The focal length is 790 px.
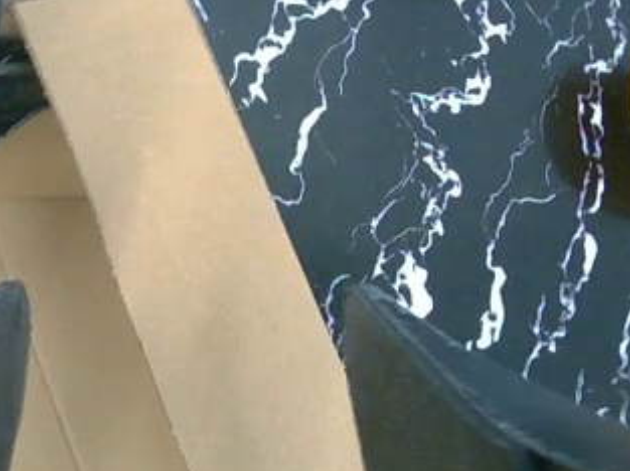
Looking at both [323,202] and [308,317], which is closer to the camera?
[308,317]

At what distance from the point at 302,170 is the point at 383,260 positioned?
0.231ft

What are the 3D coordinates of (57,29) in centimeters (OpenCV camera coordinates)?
(-8.1, -6.5, 23.7)

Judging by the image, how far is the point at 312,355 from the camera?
0.251 metres

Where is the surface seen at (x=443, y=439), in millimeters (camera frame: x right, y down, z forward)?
(14, 23, 91)

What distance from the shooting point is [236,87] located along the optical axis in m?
0.466

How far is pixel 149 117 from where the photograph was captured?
24.2cm

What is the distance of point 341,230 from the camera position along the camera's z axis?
0.467 meters

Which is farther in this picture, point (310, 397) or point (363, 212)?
point (363, 212)

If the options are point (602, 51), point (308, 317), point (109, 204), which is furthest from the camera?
point (602, 51)

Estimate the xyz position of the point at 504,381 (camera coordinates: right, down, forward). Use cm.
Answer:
(2.3, 1.8, 10.2)

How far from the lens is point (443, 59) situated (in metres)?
0.529

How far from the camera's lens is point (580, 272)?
20.60 inches

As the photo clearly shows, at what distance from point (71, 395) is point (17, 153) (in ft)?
0.407

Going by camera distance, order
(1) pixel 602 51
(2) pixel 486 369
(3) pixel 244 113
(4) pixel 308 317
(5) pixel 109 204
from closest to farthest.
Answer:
(2) pixel 486 369 < (5) pixel 109 204 < (4) pixel 308 317 < (3) pixel 244 113 < (1) pixel 602 51

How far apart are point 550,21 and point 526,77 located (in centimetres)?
5.4

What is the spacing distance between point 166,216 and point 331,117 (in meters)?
0.262

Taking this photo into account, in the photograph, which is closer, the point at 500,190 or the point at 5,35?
the point at 5,35

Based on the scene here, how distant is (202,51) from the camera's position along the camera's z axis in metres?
0.255

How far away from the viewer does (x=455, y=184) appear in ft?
1.660

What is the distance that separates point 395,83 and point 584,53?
0.507ft

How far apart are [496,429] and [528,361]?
425mm

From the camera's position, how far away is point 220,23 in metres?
0.473
